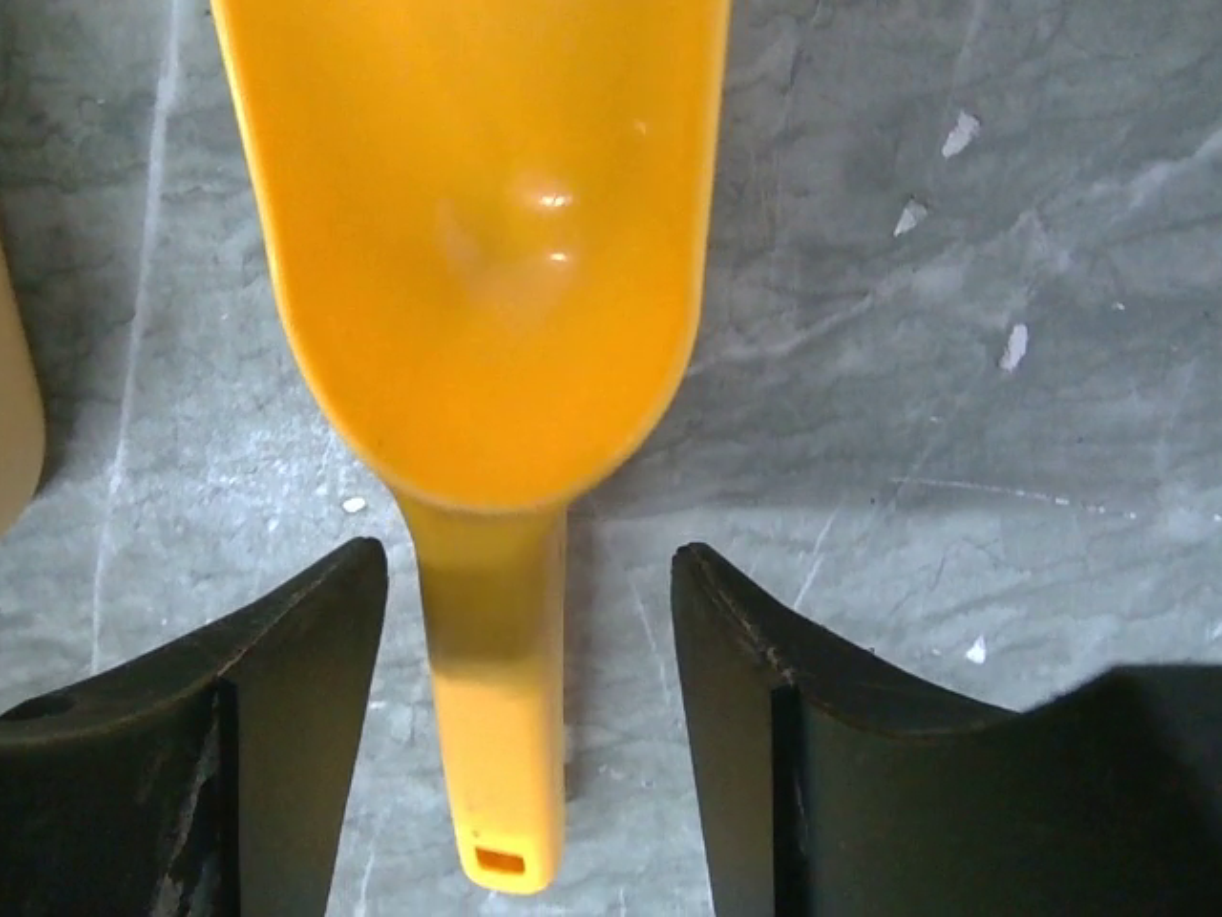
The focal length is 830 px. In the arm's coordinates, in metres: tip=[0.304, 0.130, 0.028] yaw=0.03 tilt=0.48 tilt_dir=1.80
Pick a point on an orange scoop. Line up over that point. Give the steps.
Orange scoop: pixel (482, 132)
Going straight down, the gripper lands at: (528, 558)
Gap right in the image ≈ -0.007 m
Gap up in the image ≈ 0.071 m
Image right, in the arm's axes = (cos(yaw), sin(yaw)) = (cos(0.03), sin(0.03)) = (1.000, 0.030)
Image up, in the arm's axes = (-sin(yaw), cos(yaw)) = (-0.030, 1.000)
Move = gap right × image right + gap up × image up = -0.007 × (1.000, 0.030) + 0.071 × (-0.030, 1.000) = (-0.009, 0.071) m
Goal = tip + move = (0.304, 0.130) + (-0.009, 0.071) = (0.295, 0.201) m
Distance to move = √((-0.009)² + 0.071²) = 0.072 m
Lined up before the move (within 0.02 m)? 0.072 ≥ 0.02, so no
